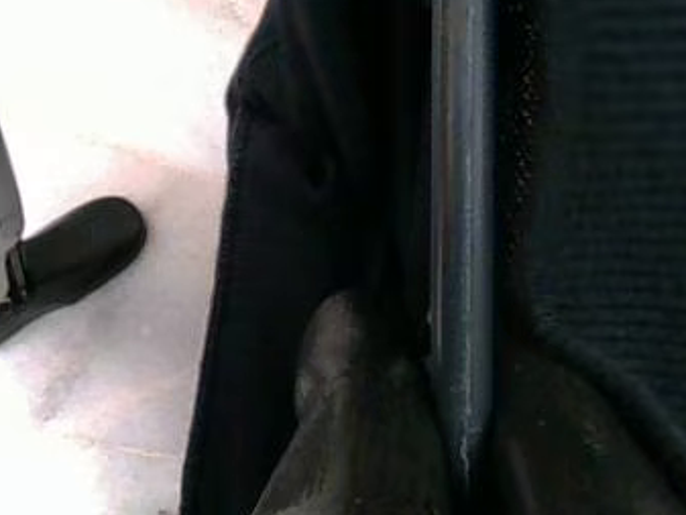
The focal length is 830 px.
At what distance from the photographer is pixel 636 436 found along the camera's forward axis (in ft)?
0.240

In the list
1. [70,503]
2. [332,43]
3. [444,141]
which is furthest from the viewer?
[70,503]

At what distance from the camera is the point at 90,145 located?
0.706 meters

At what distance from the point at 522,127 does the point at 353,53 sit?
0.032 meters

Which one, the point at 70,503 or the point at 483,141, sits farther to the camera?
the point at 70,503

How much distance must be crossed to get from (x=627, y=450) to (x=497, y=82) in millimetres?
35

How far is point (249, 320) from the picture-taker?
11.6cm

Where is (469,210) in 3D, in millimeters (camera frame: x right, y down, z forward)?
(11, -4, 74)

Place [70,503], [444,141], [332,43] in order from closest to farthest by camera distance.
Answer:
[444,141] < [332,43] < [70,503]

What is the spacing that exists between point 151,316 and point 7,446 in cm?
15.6

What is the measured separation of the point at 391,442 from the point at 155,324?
24.99 inches

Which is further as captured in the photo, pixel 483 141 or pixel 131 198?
pixel 131 198

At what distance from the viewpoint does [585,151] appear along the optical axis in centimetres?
7.7

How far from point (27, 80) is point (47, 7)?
0.244 feet

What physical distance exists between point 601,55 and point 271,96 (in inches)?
2.16

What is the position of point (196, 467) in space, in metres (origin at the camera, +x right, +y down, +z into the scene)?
(-0.020, 0.028, 0.109)

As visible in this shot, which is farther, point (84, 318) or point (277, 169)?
point (84, 318)

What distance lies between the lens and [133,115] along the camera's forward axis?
2.340 feet

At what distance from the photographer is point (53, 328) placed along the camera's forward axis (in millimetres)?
673

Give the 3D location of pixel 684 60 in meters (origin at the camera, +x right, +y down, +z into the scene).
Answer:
(0.031, -0.018, 0.075)

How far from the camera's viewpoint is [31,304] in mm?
645

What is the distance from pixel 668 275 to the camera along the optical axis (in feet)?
0.256

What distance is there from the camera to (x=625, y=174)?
0.252 feet
